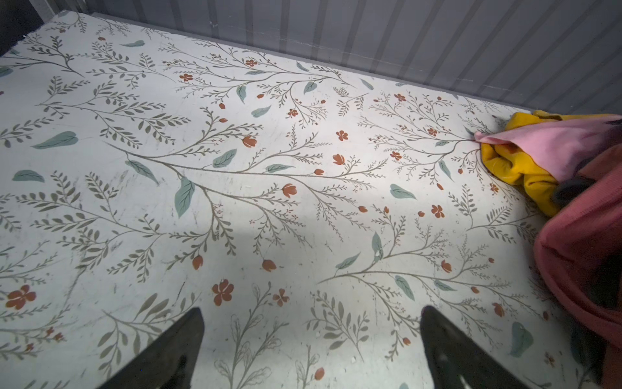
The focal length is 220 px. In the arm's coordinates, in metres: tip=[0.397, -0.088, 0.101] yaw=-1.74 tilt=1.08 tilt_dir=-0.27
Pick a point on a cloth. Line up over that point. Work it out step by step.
Cloth: at (567, 141)
Going straight down, the gripper lands at: (288, 335)
Offset right in the picture ≈ 0.321 m
Offset up in the picture ≈ 0.185 m
Picture right, in the arm's axes = (cos(yaw), sin(yaw)) = (cos(-1.74), sin(-1.74)) = (-0.168, -0.986)
Picture up, in the arm's axes = (-sin(yaw), cos(yaw)) = (0.986, -0.168)
Move = offset right × picture right + offset up × picture up = 0.321 × (-0.168, -0.986) + 0.185 × (0.986, -0.168) = (0.128, -0.348) m
New position = tip + move = (0.397, -0.088) + (0.128, -0.348) = (0.525, -0.436) m
Length of the move = √(0.128² + (-0.348)²) = 0.371 m
Lined up before moving (within 0.02 m)? 0.371 ≥ 0.02, so no
